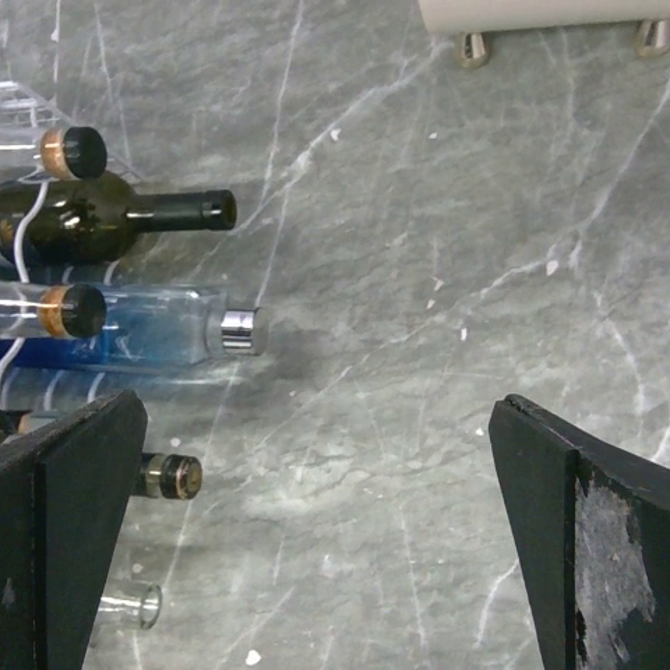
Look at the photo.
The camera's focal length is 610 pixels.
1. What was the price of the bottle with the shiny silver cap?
The photo can't show what that bottle cost, so I can't tell.
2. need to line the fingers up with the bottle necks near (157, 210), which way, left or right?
left
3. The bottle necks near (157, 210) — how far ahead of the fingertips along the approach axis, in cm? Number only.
26.6
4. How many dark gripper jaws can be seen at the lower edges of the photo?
Two
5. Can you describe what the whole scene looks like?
Several bottles lie on their sides along the left, some held by a white wire rack, above a grey marble-patterned surface with pale veins and small white flecks. Two dark gripper jaws reach in from the lower corners. Part of a pale object with metallic feet shows at the top right.
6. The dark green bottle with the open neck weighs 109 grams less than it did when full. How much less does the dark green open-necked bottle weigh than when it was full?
It weighs 109 grams less than when it was full.
